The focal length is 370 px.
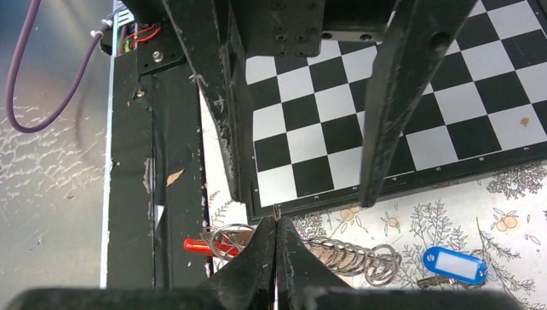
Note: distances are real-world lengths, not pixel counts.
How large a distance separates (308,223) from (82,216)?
0.273 metres

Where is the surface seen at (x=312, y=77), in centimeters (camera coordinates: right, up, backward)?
(4.1, 8.1, -39.1)

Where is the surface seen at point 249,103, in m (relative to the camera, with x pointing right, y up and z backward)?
(-0.011, 0.024, -0.178)

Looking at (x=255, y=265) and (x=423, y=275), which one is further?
(x=423, y=275)

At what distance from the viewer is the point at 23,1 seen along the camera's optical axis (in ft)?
2.190

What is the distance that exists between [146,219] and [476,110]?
0.347 meters

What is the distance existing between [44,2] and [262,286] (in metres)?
0.745

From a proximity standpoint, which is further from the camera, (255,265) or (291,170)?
(291,170)

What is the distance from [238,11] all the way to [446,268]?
258 millimetres

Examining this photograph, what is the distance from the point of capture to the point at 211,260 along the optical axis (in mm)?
366

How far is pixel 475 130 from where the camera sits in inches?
12.53

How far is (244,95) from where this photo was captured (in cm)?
16.7

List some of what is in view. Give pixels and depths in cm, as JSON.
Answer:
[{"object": "checkered board", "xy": [459, 90], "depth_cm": 33.7}]

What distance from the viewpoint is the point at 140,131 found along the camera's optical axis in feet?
1.502

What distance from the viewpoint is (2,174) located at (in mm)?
505

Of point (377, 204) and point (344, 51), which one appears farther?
point (344, 51)

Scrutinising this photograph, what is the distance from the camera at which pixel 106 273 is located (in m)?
0.391

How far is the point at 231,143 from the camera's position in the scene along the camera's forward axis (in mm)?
158
